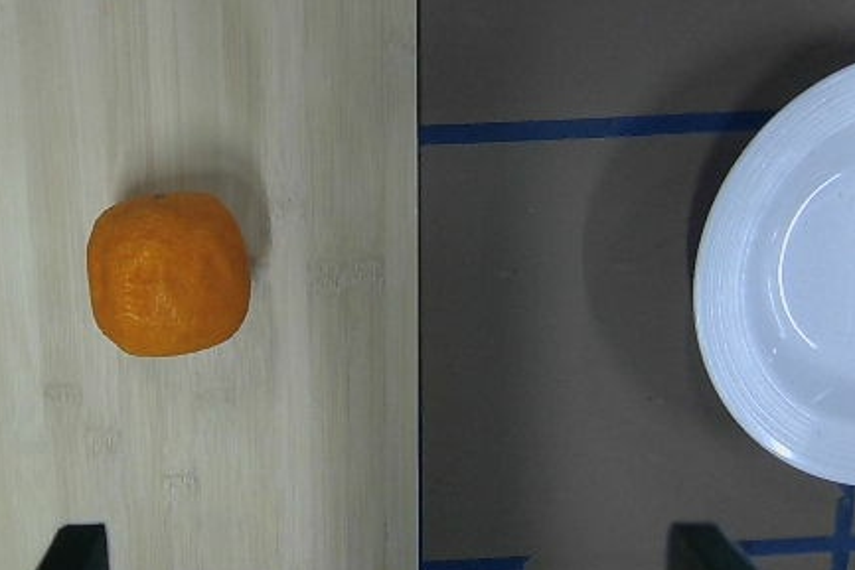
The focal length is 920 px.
| the orange grasp width | 69 millimetres. |
| the orange z distance from camera | 379 millimetres. |
